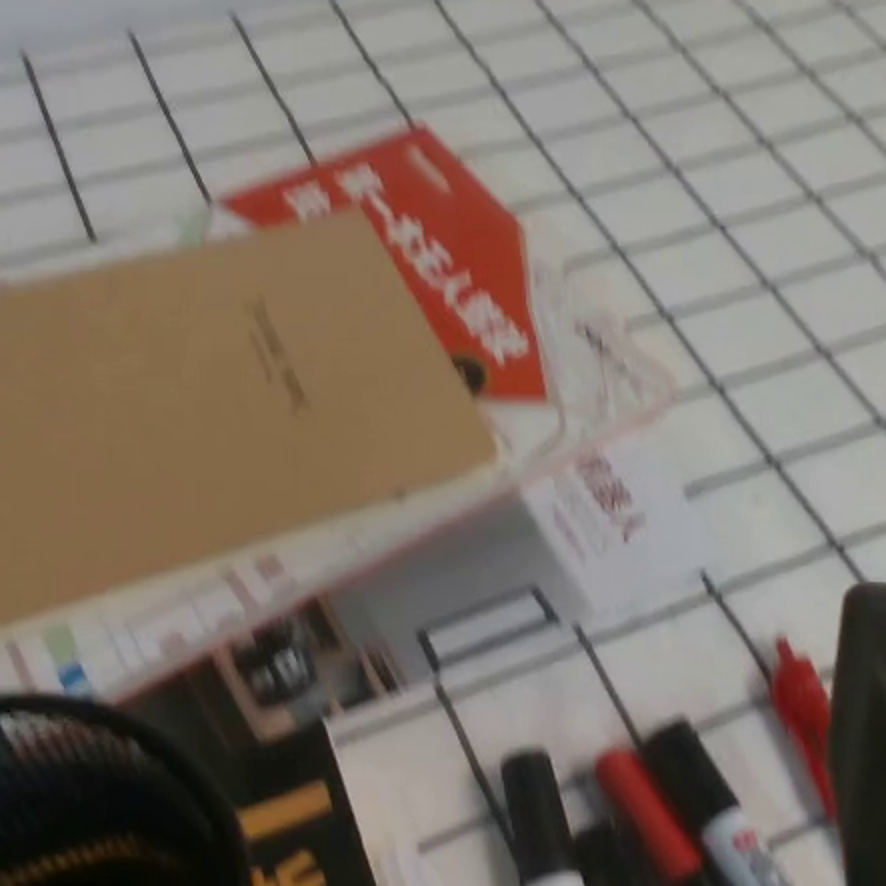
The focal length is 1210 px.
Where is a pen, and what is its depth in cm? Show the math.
Location: (679, 765)
Endpoints: (690, 827), (736, 799)
Apparent size = √((736 - 690)² + (827 - 799)²) = 54 px
Real size ≈ 1.5 cm
Depth = focal length · real size / apparent size = 1210 · 1.5 / 54 = 33.6 cm
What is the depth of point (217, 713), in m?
0.357
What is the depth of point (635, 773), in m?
0.343
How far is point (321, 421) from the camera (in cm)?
39.3
